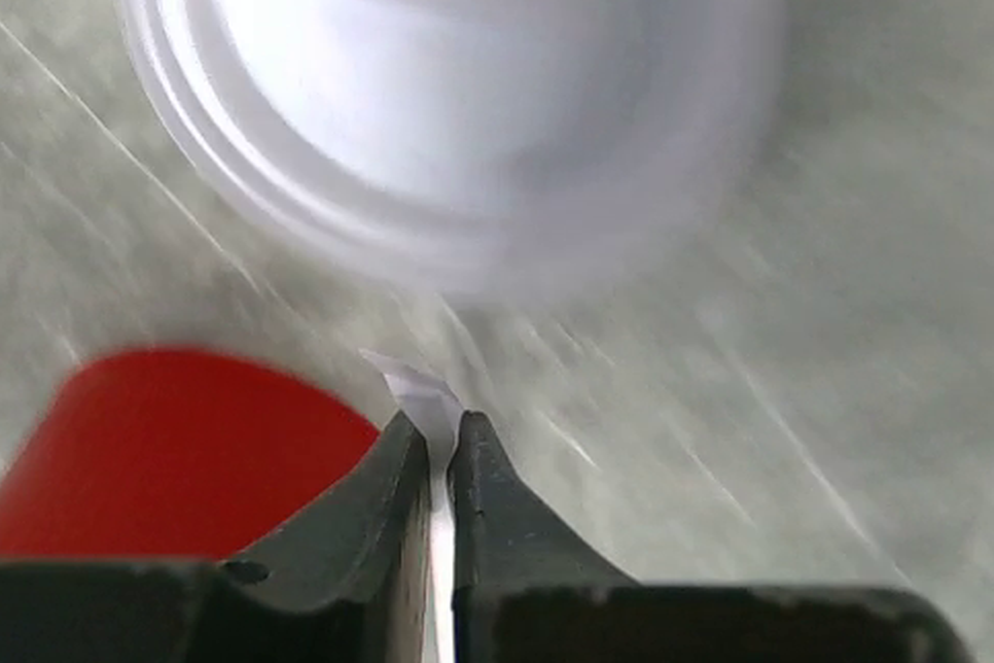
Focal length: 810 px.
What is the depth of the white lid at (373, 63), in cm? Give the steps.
True span ≈ 10.9 cm
Edges: (136, 63), (772, 63)
Apparent span = 772 - 136 = 636 px
Depth = focal length × true span / apparent span = 810 × 10.9 / 636 = 13.9 cm
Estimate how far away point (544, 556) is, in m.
0.080
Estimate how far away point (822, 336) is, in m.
0.166
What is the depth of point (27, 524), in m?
0.165
